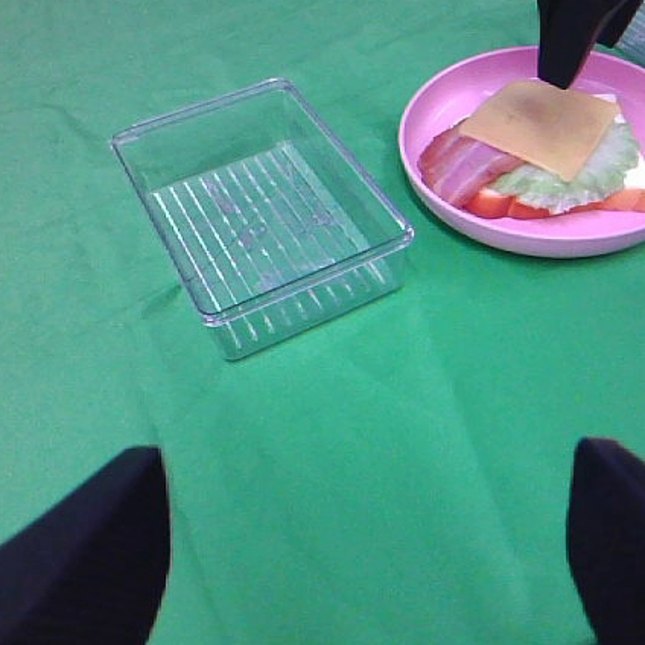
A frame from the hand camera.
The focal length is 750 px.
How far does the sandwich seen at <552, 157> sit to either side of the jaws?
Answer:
13 centimeters to the right, more or less.
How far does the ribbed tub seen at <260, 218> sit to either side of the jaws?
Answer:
7 centimeters to the left, more or less.
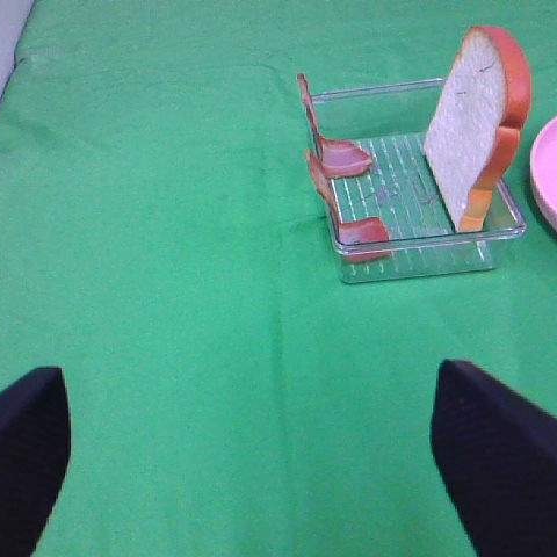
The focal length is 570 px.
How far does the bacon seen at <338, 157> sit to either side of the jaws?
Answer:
9 centimeters to the right, more or less.
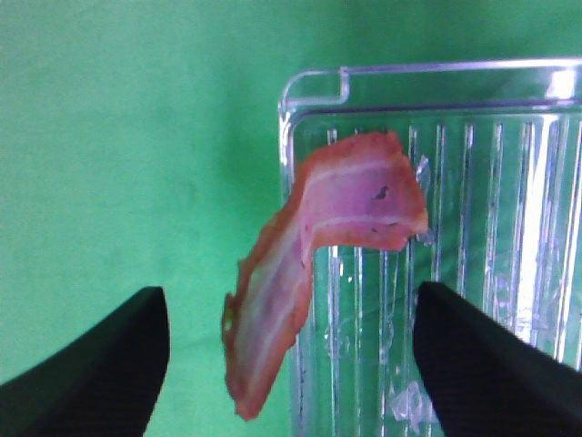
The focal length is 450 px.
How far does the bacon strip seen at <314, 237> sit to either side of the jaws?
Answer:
1 centimeter to the right, more or less.
